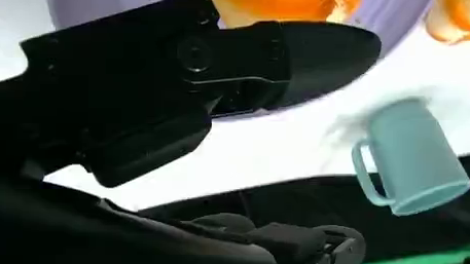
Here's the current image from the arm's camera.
Prompt: To shove the mug toward the middle of the image, which side of it do you press on, left or right?
Response: right

Prompt: Gust hitting the mug on its centre-facing side: would it move left or right in the photo?
Response: right

